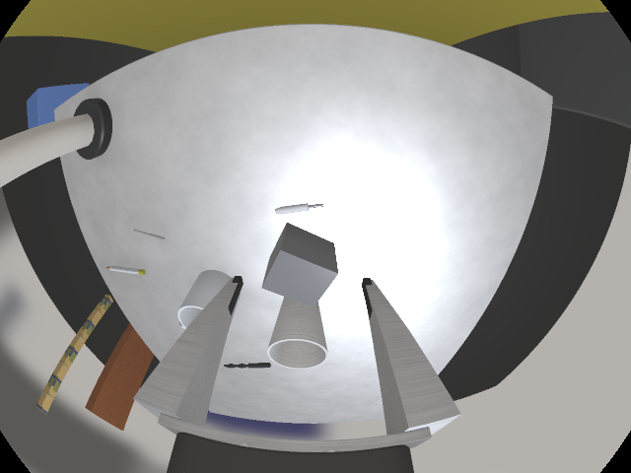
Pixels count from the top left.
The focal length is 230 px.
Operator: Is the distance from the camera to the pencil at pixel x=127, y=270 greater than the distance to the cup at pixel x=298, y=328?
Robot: Yes.
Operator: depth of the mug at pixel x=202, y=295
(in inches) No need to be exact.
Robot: Roughly 11 in.
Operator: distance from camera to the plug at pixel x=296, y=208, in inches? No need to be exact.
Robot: Roughly 10 in.
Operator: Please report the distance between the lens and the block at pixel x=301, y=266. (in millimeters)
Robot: Roughly 235 mm.
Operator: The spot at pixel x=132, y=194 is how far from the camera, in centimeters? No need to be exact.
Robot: Roughly 25 cm.
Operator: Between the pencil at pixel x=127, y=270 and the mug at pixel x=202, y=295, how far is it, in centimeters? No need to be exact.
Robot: Roughly 19 cm.
